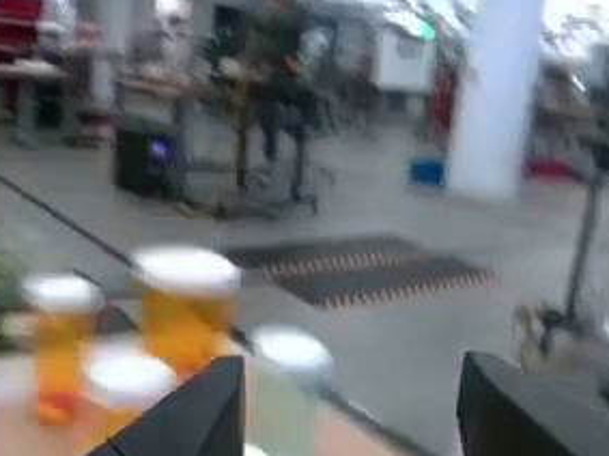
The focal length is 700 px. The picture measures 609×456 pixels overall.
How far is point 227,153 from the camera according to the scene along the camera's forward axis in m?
5.101

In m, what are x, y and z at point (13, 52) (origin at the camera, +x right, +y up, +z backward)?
(-2.118, 1.274, -5.058)

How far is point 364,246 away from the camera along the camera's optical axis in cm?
425.0

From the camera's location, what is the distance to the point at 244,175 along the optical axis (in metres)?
5.038

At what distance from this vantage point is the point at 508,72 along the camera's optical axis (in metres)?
5.013

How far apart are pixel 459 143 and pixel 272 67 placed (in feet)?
5.235

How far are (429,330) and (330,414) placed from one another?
2.804 metres

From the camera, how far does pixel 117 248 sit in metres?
3.606

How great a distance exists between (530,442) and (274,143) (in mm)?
5032

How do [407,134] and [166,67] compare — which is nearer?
[166,67]

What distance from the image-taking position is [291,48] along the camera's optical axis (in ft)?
15.232

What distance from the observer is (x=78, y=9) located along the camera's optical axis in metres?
5.091

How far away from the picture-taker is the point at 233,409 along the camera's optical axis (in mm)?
88

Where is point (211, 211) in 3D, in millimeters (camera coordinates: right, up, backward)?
(-618, 104, -4626)

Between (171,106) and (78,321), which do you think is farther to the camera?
(171,106)

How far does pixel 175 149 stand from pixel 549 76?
2.746 m

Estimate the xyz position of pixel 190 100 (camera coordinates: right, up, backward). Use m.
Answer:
(-0.838, 0.932, -5.116)

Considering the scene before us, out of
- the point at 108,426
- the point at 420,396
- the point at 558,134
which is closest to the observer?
the point at 108,426

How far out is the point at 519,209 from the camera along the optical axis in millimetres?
5443

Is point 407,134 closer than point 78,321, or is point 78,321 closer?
point 78,321

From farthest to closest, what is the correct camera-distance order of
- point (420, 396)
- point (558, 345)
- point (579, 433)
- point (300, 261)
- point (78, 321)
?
point (300, 261) → point (558, 345) → point (420, 396) → point (78, 321) → point (579, 433)

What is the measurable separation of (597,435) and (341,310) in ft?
10.209

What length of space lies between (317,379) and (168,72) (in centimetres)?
517.7
